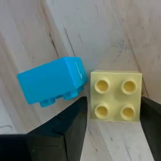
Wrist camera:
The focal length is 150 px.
Query: Measure the sideways offset of the blue block near x=51, y=82 from the jaws.
A) left 0.037 meters B) right 0.037 meters
Result: A) left 0.037 meters
Query: Please report the distance between the fingertips and the yellow block near x=116, y=95. Measure in m.
Result: 0.027 meters
Query: camera image wise should i go up or down to be aiming at the blue block near x=51, y=82
A) up B) down
Result: A) up
